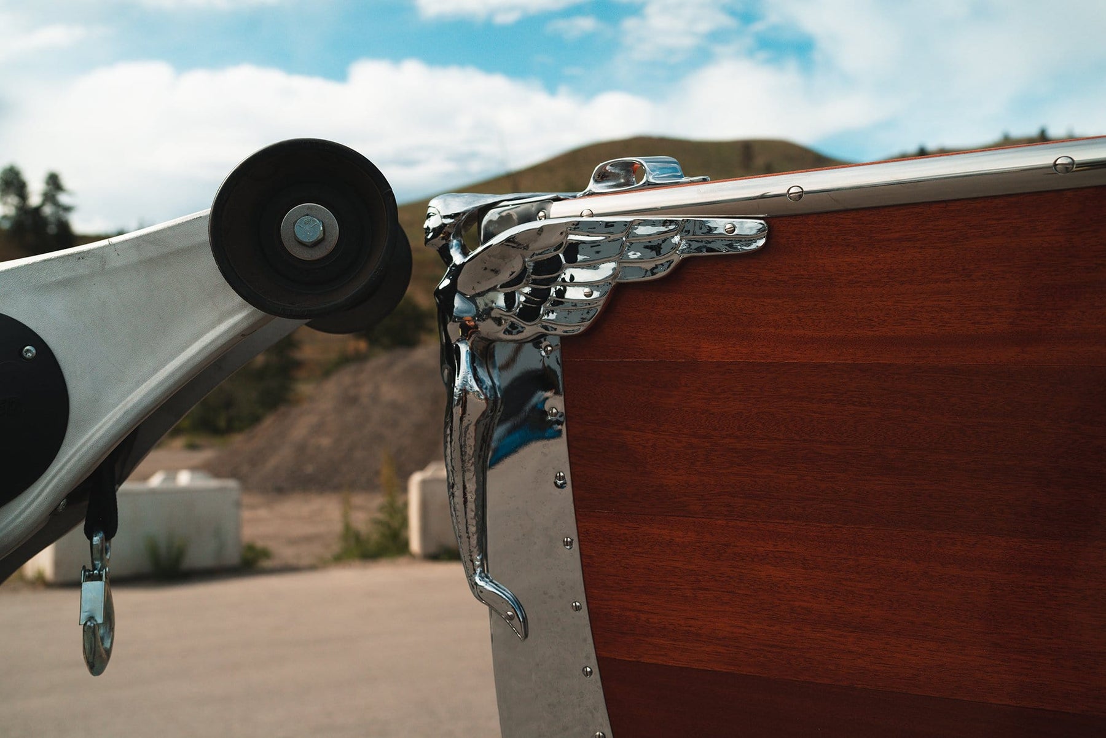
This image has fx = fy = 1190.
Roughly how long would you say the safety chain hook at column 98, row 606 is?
11.6 cm
